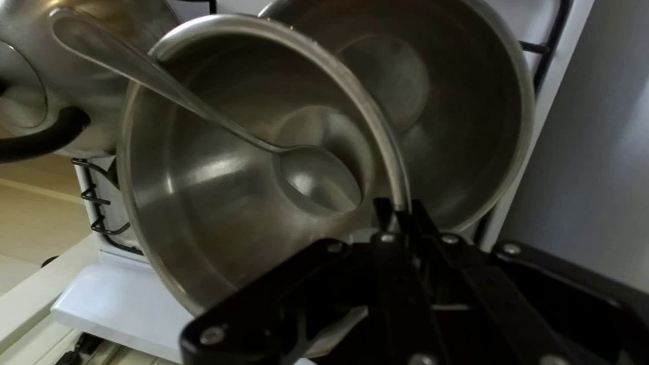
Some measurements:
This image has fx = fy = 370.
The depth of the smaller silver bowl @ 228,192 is 10 inches.
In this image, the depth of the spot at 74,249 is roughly 31 inches.
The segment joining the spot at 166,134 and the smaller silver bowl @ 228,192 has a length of 2 inches.
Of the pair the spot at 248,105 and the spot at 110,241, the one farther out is the spot at 110,241.
